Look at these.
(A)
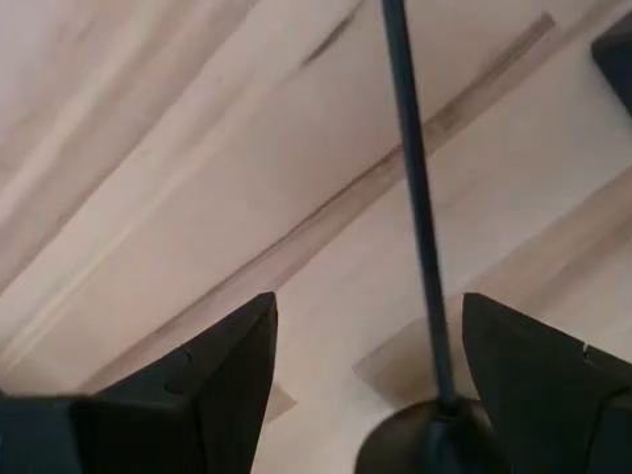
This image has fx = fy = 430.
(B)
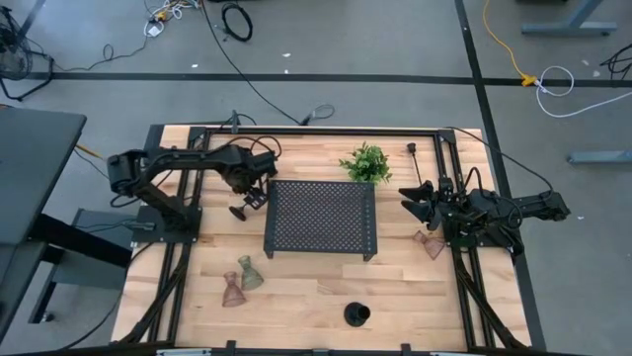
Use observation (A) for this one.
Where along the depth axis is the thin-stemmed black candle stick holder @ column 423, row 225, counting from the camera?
Seen from the camera, the thin-stemmed black candle stick holder @ column 423, row 225 lies at a depth of 0.140m.
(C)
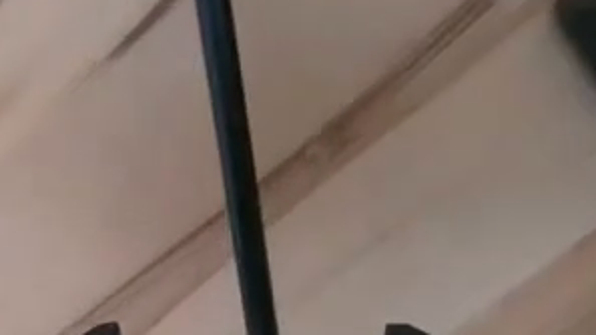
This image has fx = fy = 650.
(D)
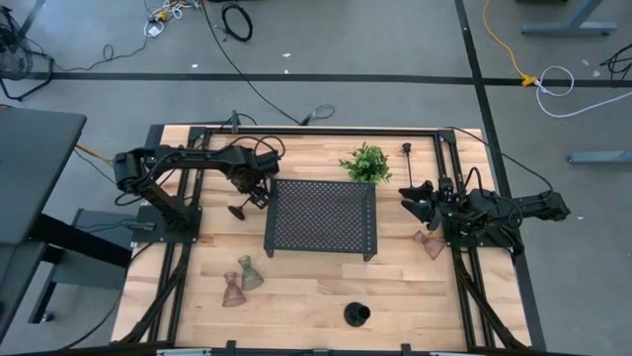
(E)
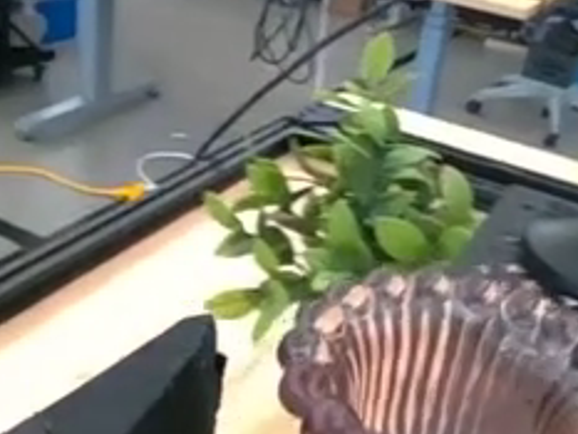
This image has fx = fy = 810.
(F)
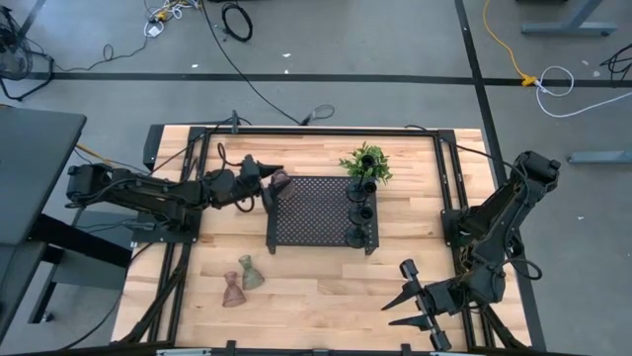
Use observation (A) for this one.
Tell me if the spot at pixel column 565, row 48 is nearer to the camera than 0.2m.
Yes.
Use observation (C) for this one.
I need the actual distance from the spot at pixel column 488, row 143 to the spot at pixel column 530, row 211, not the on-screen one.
The spot at pixel column 488, row 143 and the spot at pixel column 530, row 211 are 0.017m apart.
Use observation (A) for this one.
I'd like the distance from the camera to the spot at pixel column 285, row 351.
The spot at pixel column 285, row 351 appears at a camera distance of 0.163m.
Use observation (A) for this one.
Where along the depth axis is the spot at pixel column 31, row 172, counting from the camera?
From the lens, the spot at pixel column 31, row 172 is about 0.152m away.
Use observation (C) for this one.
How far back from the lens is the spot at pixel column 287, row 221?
Along the camera's viewing axis, the spot at pixel column 287, row 221 is 0.133m out.
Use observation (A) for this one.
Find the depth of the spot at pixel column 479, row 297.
The spot at pixel column 479, row 297 appears at a camera distance of 0.101m.
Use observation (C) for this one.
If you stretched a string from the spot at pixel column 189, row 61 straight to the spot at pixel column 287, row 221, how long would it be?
Straight-line distance, the spot at pixel column 189, row 61 to the spot at pixel column 287, row 221: 0.037m.
